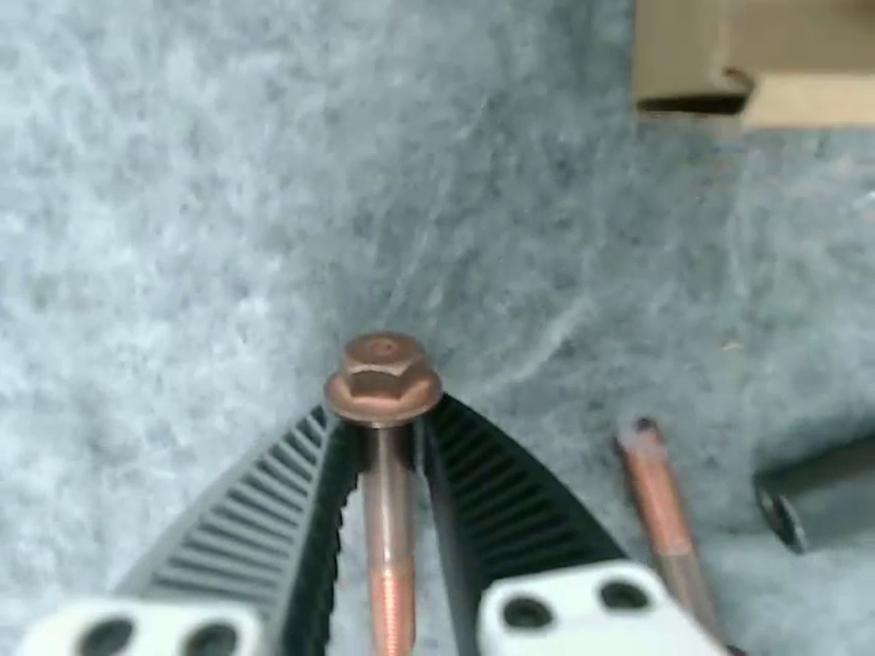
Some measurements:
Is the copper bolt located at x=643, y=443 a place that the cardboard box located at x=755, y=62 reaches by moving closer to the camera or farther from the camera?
farther
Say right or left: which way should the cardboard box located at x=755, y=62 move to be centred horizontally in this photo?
left
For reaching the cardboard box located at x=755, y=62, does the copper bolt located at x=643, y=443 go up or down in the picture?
up
